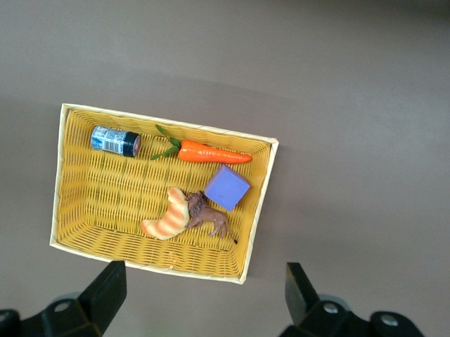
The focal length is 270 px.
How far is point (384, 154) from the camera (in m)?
0.562
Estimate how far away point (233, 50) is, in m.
0.530
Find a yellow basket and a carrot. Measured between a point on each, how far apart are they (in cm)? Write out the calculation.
Yellow basket: at (107, 191), depth ≈ 56.6 cm
Carrot: at (193, 151), depth ≈ 52.3 cm
Gap across the image ≈ 20.2 cm
Depth gap = 56.6 - 52.3 = 4.3 cm
Straight-line distance = √(gap across the image² + depth gap²) = √(20.2² + 4.3²) = 20.7 cm
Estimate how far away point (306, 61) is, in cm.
53.4
